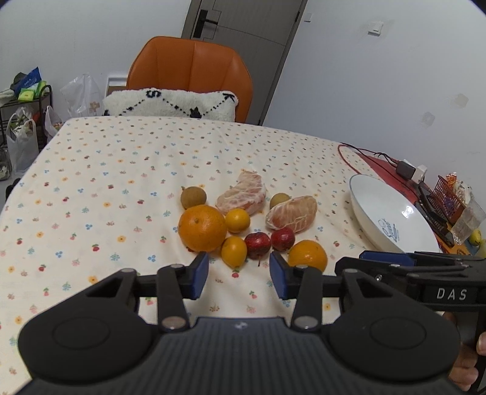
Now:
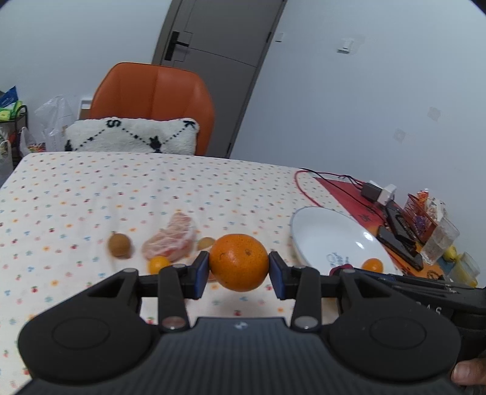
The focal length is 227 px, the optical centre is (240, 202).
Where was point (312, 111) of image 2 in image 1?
[344, 91]
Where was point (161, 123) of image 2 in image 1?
[200, 95]
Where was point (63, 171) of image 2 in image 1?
[113, 133]
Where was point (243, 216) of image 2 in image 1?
[302, 179]
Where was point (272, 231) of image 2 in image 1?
[329, 195]
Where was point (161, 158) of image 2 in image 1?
[214, 124]
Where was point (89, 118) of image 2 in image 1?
[127, 89]
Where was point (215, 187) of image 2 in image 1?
[271, 152]
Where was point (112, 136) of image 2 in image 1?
[153, 106]
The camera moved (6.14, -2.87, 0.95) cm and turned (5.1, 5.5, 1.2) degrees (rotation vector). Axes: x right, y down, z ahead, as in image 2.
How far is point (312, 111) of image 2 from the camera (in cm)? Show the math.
Match in image 1: (344, 91)
Lens distortion: too large to triangulate
Depth ≈ 123.3 cm
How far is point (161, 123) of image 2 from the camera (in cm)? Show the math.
Match in image 1: (200, 95)
Lens distortion: too large to triangulate
Depth ≈ 73.3 cm
